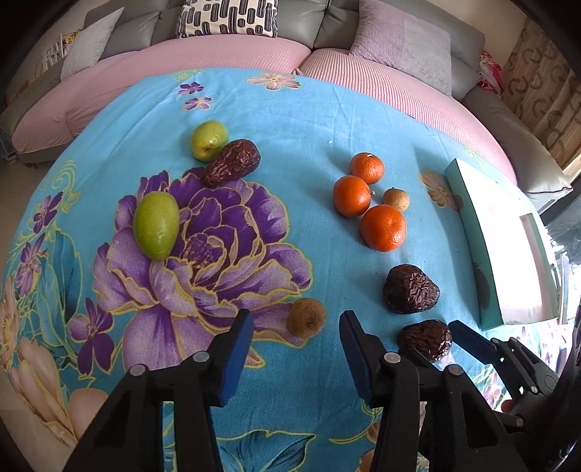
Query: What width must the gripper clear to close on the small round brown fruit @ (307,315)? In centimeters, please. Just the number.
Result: 2.3
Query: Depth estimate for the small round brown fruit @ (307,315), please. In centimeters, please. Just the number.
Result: 12.8
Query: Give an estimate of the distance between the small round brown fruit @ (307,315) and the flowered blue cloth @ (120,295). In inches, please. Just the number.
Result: 5.3
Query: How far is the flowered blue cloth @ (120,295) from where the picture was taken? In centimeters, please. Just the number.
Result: 12.5
